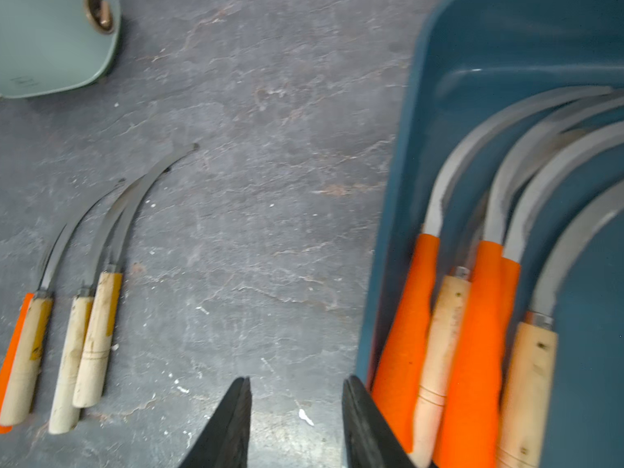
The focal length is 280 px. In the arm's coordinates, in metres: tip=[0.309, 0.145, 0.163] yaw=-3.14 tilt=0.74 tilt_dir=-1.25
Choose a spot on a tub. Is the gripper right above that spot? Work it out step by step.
Tub: at (615, 342)
Going straight down, the gripper lands at: (347, 341)
Gap right in the picture ~ 0.178 m
Gap up in the picture ~ 0.007 m
Picture right, in the arm's axes = (cos(yaw), sin(yaw)) = (cos(-3.14), sin(-3.14)) = (-1.000, -0.002)
Picture up, in the arm's axes = (-sin(yaw), cos(yaw)) = (0.002, -1.000)
Move = gap right * picture right + gap up * picture up = 0.178 * (-1.000, -0.002) + 0.007 * (0.002, -1.000) = (-0.178, -0.007) m
New position = tip + move = (0.309, 0.145) + (-0.178, -0.007) = (0.131, 0.138) m
Length of the move = sqrt((-0.178)**2 + (-0.007)**2) = 0.178 m
Lined up (within 0.02 m)? 0.178 >= 0.02, so no
